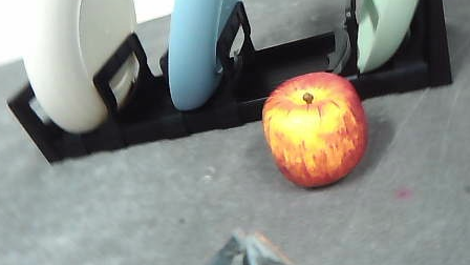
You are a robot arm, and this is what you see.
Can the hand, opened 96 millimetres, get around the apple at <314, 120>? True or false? true
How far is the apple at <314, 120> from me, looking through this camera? 29.1 centimetres
